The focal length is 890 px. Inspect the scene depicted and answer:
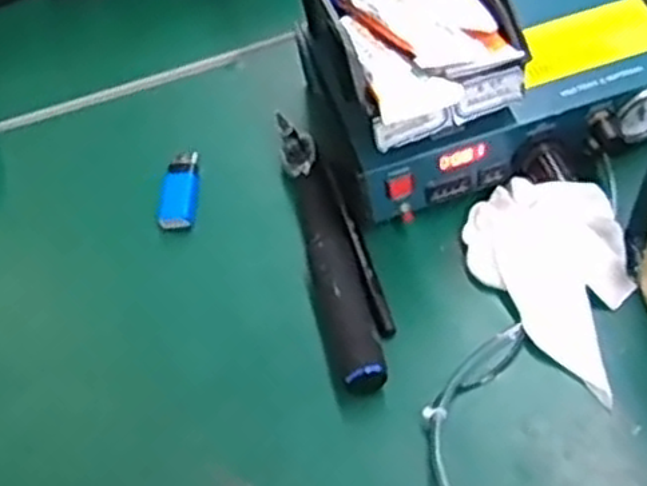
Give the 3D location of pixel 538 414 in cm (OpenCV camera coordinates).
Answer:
(12.1, 9.7, 49.7)

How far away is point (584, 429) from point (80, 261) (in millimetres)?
346

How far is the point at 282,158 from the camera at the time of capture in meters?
0.614

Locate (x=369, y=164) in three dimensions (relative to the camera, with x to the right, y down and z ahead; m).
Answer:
(0.028, -0.047, 0.541)

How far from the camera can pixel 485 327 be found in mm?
530

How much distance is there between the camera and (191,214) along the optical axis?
61.1 cm

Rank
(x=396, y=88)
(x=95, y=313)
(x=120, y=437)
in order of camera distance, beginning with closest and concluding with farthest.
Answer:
(x=396, y=88)
(x=120, y=437)
(x=95, y=313)

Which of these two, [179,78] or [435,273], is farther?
[179,78]

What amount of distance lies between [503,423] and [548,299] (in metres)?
0.084

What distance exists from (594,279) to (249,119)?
27.1 centimetres

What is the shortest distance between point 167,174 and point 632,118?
0.318 metres

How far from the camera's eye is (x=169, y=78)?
68.6 centimetres

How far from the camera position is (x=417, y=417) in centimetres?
50.1

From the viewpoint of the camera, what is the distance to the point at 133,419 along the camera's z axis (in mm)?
541

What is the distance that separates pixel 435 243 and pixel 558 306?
0.305ft

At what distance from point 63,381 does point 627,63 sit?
40.7 cm

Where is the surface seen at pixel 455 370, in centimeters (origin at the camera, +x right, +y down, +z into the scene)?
(7.6, 7.4, 51.2)

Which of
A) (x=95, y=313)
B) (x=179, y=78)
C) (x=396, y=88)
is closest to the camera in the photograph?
(x=396, y=88)

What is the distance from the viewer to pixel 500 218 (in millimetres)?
552

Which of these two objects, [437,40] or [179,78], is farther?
[179,78]

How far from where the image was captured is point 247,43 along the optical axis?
2.254 feet

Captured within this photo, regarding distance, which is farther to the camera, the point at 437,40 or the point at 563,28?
the point at 563,28

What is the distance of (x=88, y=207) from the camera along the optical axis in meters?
0.635
